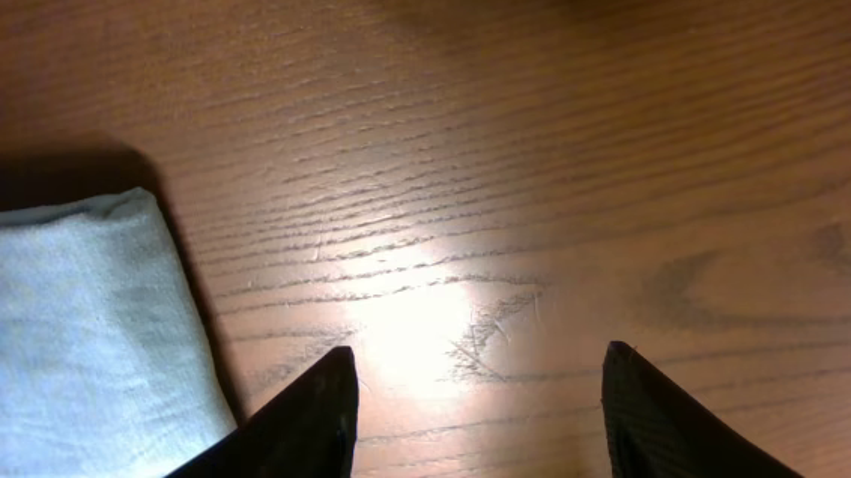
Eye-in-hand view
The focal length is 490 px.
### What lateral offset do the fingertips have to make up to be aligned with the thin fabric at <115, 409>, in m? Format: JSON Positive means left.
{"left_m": 0.140}

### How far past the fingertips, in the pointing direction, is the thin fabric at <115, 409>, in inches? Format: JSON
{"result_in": 2.5}

